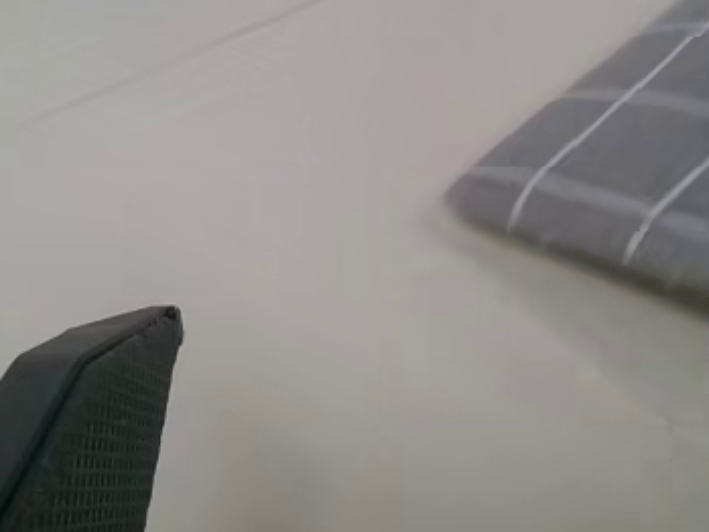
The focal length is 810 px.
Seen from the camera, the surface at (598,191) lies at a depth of 20.0 centimetres.
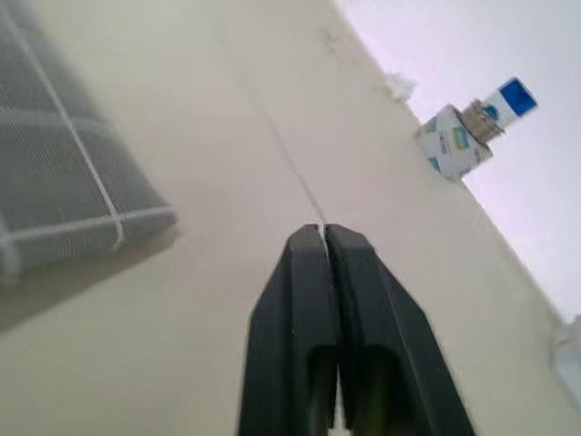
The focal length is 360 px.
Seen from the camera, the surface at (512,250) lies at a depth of 50.1 centimetres.
